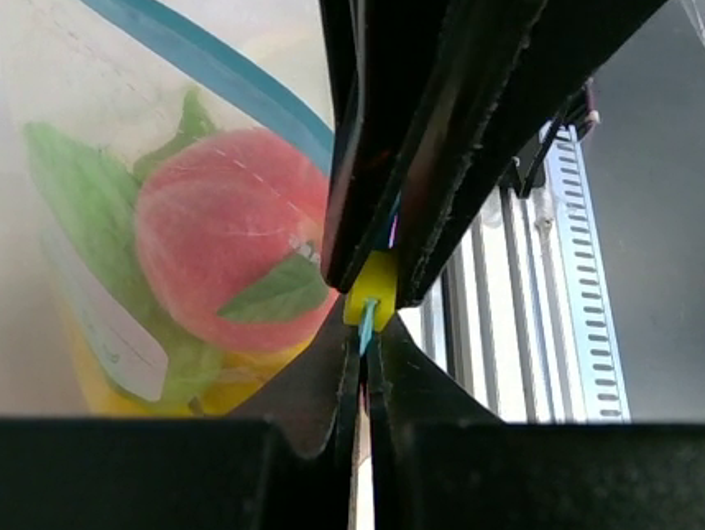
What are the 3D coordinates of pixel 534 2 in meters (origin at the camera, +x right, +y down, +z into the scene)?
(0.020, -0.029, 0.069)

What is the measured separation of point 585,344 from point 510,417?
90 mm

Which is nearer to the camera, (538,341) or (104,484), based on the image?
(104,484)

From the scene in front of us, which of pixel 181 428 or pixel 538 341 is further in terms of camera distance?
pixel 538 341

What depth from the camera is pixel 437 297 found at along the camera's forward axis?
44.4 centimetres

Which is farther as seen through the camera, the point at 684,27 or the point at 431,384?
the point at 684,27

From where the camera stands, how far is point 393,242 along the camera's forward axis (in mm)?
110

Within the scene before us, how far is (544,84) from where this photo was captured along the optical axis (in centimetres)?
7.8

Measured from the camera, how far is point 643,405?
0.471 meters

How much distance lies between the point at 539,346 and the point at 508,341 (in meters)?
0.026

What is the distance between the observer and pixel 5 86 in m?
0.389

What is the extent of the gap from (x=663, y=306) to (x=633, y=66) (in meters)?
0.256

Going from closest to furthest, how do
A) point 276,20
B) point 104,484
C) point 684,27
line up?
1. point 104,484
2. point 276,20
3. point 684,27

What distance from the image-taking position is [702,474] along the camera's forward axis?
0.105ft

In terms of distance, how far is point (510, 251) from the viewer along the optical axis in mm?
479

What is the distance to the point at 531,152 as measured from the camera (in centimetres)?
50.8

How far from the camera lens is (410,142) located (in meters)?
0.090

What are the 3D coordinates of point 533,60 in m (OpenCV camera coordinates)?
(0.022, -0.025, 0.075)

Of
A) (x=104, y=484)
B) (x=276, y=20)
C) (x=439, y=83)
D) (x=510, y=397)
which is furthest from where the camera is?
(x=276, y=20)

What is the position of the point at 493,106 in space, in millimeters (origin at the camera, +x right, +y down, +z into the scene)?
(18, -20, 81)

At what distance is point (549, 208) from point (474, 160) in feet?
1.456

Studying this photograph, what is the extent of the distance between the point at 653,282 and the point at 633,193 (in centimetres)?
8.3

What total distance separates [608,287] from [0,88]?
44.9 cm
